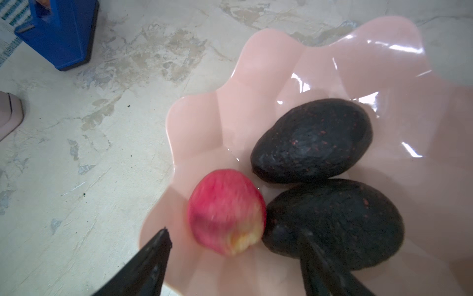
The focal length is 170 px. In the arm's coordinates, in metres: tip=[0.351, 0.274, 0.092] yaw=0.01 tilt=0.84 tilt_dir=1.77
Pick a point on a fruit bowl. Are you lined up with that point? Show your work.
Fruit bowl: at (255, 64)
Spot straight below the gripper: (236, 237)
Error right in the image ≈ 0.019 m
Error up in the image ≈ 0.130 m
Image right, in the arm's axes = (cos(yaw), sin(yaw)) = (cos(0.01), sin(0.01)) = (1.000, 0.010)
Image up, in the arm's axes = (-sin(yaw), cos(yaw)) = (-0.010, 1.000)
Move = error right × image right + error up × image up = 0.019 × (1.000, 0.010) + 0.130 × (-0.010, 1.000) = (0.018, 0.130) m
Goal = tip + move = (0.351, 0.274) + (0.018, 0.130) = (0.369, 0.404) m
Distance to move = √(0.018² + 0.130²) = 0.131 m
Lined up (within 0.02 m)? 0.131 ≥ 0.02, so no
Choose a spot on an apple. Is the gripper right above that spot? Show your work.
Apple: at (225, 210)
Spot straight below the gripper: (236, 237)
Error right in the image ≈ -0.006 m
Error up in the image ≈ 0.015 m
Image right, in the arm's axes = (cos(yaw), sin(yaw)) = (cos(0.01), sin(0.01)) = (1.000, 0.010)
Image up, in the arm's axes = (-sin(yaw), cos(yaw)) = (-0.010, 1.000)
Move = error right × image right + error up × image up = -0.006 × (1.000, 0.010) + 0.015 × (-0.010, 1.000) = (-0.006, 0.015) m
Goal = tip + move = (0.351, 0.274) + (-0.006, 0.015) = (0.345, 0.289) m
Distance to move = √((-0.006)² + 0.015²) = 0.016 m
Lined up (within 0.02 m)? 0.016 < 0.02, so yes
